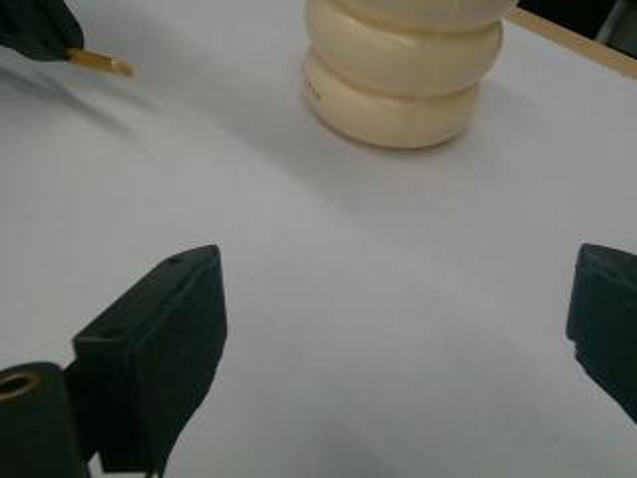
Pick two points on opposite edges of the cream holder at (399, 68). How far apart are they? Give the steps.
Real size ~ 9.4 cm
Edge pixels: (303, 74), (484, 74)
Apparent size = 484 - 303 = 181 px
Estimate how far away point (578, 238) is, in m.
0.217
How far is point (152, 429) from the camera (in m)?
0.065
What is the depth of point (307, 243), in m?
0.188
